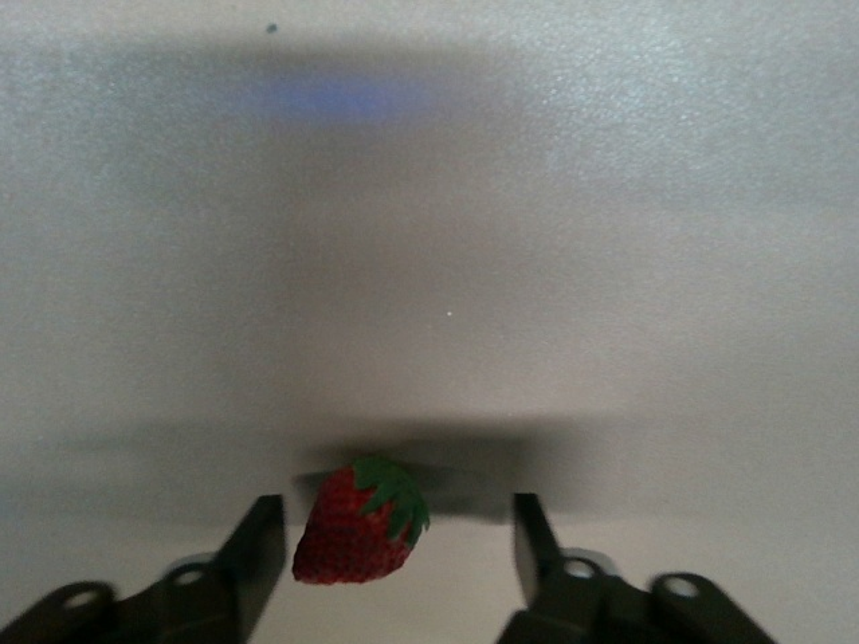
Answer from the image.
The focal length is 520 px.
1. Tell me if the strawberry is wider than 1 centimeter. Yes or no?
Yes
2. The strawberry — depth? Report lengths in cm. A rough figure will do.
Approx. 14 centimeters
